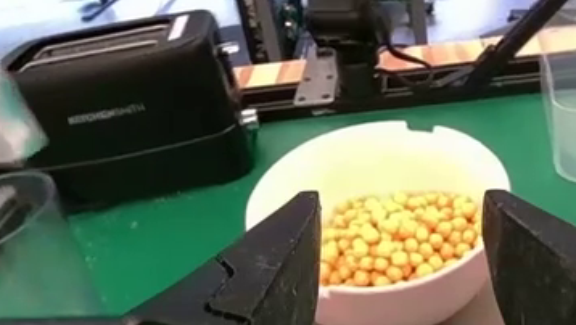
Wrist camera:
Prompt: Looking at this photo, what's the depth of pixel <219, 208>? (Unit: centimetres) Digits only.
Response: 54.6

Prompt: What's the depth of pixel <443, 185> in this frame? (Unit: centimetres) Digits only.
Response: 40.9

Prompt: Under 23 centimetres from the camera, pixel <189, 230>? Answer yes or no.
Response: No

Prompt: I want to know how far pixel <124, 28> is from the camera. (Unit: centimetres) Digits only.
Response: 57.9

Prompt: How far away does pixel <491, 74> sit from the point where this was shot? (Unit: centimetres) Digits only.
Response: 60.0

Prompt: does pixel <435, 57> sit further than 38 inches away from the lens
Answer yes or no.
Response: No

